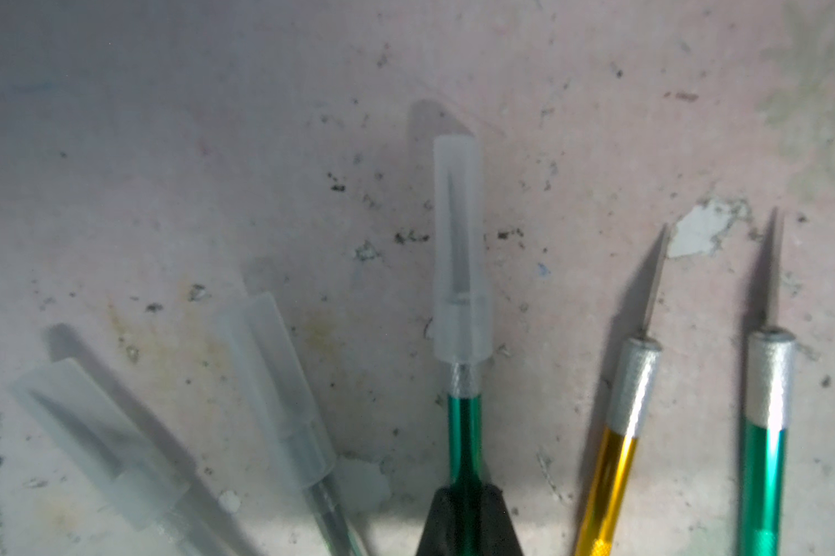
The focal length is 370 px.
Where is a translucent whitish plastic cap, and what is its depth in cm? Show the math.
Position in the image: (269, 370)
Endpoints: (241, 303), (313, 484)
Size in the image = √((313 − 241)² + (484 − 303)²) = 195 px
Real size ≈ 4.4 cm
Depth = focal length × real size / size in the image = 370 × 4.4 / 195 = 8.3 cm
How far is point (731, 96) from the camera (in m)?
0.071
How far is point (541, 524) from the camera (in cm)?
9.4
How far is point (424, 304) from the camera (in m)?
0.081
